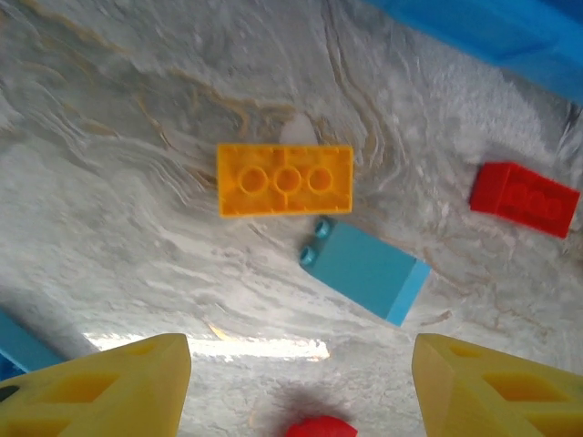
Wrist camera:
Find the distance between the orange brick seen at (284, 178) and the camera. Use a full sentence. Answer: The orange brick seen at (284, 178) sits 6.5 inches from the camera.
How far is the red brick seen at (524, 199) from where the picture was taken? Use a full sentence. Answer: The distance from the camera to the red brick seen at (524, 199) is 8.2 inches.
width of the teal brick seen at (364, 269)? Use a full sentence. Answer: The real-world width of the teal brick seen at (364, 269) is close to 1.2 inches.
distance from camera to the teal brick seen at (364, 269)? Use a full sentence. Answer: The camera sees the teal brick seen at (364, 269) at a depth of 6.7 inches.
What's the span of the teal brick seen at (364, 269) along its longest direction? Use a full sentence. Answer: From one end to the other, the teal brick seen at (364, 269) is roughly 2.4 inches.
